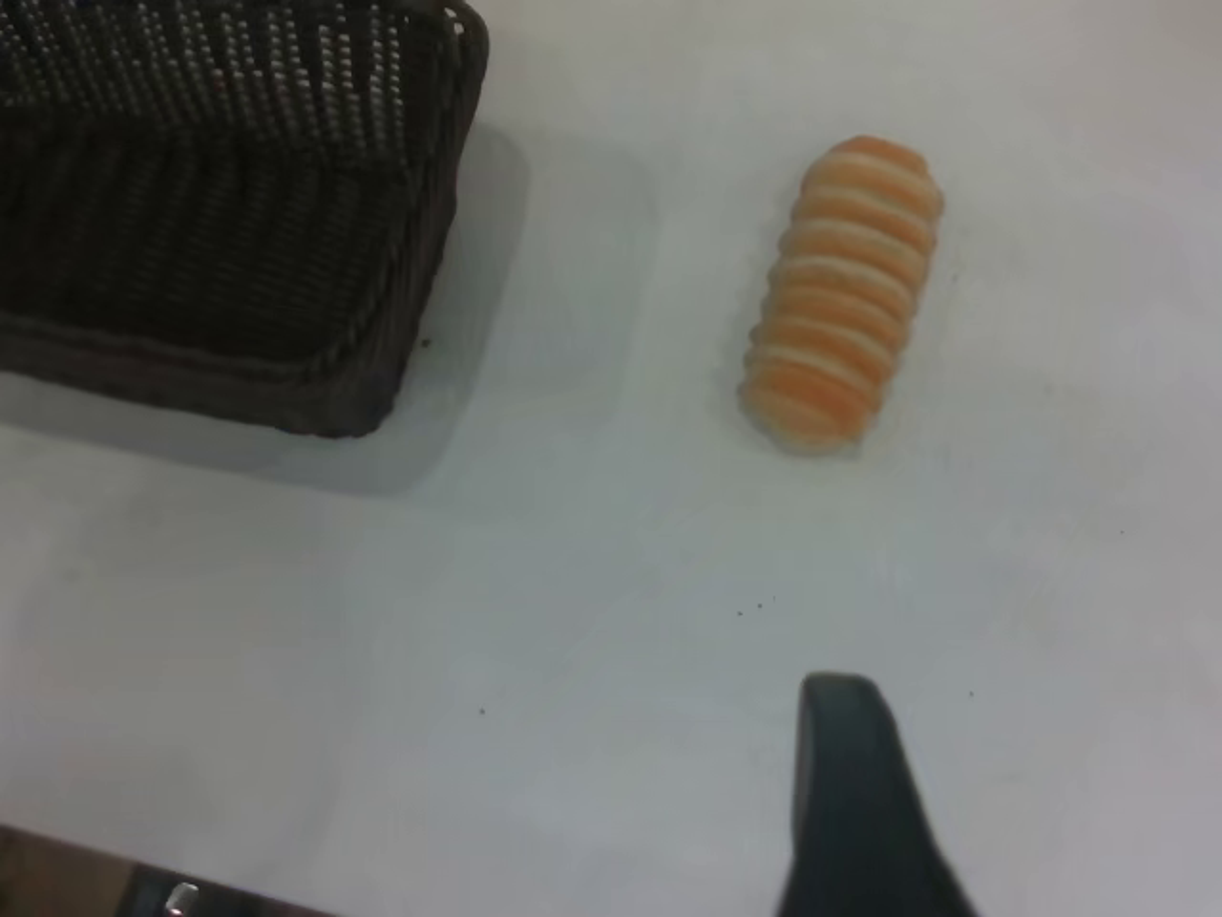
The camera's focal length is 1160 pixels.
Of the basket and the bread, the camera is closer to the bread.
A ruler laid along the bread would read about fifteen centimetres.
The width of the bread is six centimetres.
